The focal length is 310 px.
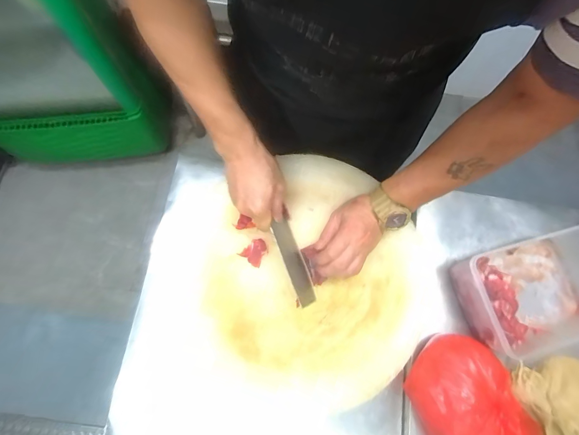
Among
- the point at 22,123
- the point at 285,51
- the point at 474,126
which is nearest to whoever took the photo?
the point at 285,51

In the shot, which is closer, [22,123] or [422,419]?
[422,419]

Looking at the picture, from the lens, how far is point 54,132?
45.20 inches

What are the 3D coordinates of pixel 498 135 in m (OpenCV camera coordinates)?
(0.248, -0.097, 0.370)

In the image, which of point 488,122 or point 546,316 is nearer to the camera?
point 488,122

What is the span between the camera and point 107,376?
125.0 cm

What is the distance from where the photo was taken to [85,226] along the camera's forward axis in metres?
1.38

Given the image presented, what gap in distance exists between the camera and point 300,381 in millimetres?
469

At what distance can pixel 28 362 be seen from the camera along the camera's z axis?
117.3 centimetres

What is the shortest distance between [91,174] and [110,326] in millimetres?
676

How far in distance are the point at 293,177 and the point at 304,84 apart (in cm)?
18.7

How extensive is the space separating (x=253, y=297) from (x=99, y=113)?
40.38 inches

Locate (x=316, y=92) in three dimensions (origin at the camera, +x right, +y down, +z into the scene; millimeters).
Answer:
(35, -165, 414)

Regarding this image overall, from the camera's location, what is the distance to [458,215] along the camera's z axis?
2.065ft

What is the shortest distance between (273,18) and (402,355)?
0.49 m

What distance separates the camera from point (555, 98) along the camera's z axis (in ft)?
1.03

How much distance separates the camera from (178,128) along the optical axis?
5.008 feet

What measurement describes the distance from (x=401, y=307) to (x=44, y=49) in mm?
1292

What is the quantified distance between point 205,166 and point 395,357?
0.50 meters

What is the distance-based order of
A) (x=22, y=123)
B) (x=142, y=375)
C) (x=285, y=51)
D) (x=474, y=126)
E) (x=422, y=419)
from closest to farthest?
(x=285, y=51), (x=474, y=126), (x=422, y=419), (x=142, y=375), (x=22, y=123)

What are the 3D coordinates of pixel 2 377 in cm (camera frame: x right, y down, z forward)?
(-103.9, 57.8, 113.2)

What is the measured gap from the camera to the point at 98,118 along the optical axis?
1140 mm

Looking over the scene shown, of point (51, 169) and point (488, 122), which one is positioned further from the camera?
point (51, 169)
